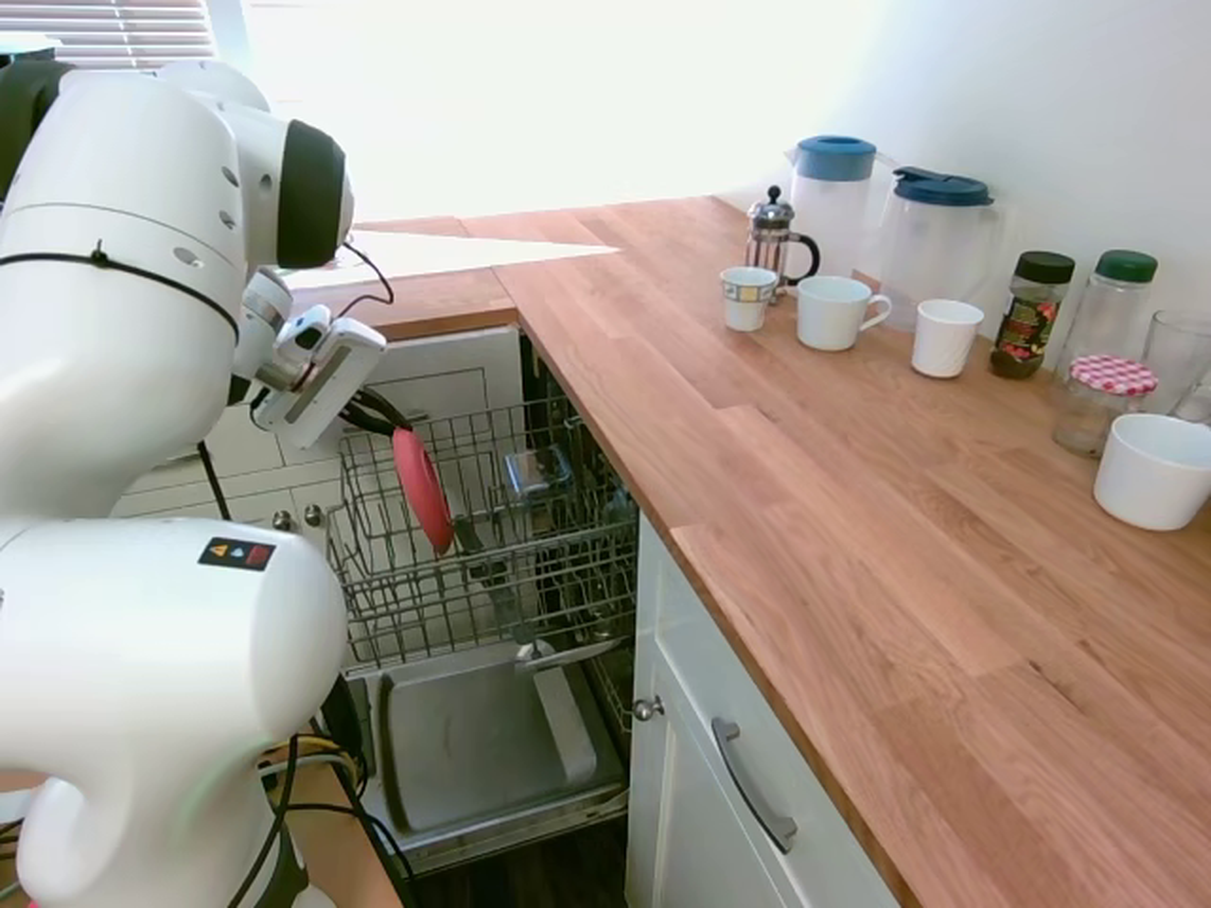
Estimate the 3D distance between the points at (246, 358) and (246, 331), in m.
0.030
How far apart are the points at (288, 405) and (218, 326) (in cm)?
20.5
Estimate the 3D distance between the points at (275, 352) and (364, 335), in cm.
11.1
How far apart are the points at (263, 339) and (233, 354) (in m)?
0.043
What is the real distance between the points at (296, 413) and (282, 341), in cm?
11.3
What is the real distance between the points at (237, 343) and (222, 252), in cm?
18.7
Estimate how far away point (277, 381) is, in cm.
94.9
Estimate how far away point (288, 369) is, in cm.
94.5
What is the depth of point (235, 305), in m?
0.820
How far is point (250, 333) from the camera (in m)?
0.831
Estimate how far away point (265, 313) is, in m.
0.842
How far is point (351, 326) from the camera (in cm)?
96.8
